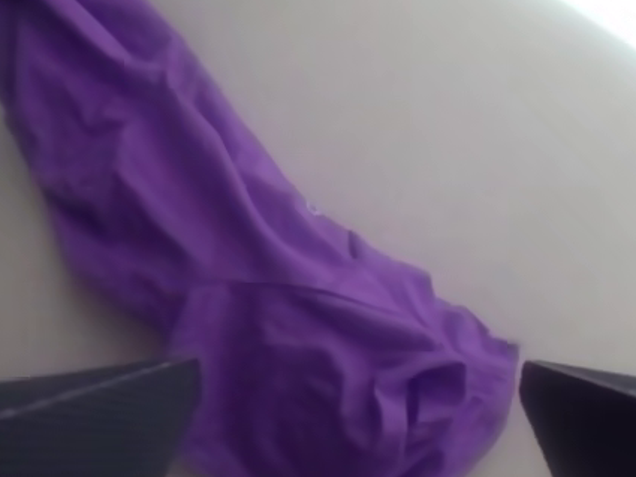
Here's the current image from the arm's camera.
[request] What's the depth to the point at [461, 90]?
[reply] 324 mm.
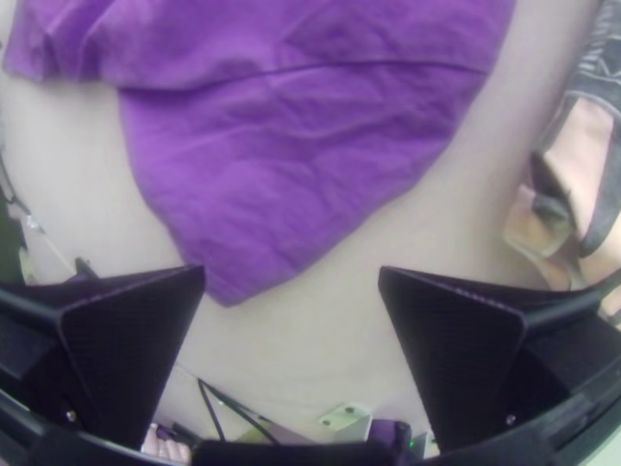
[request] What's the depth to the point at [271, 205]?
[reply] 137 mm.
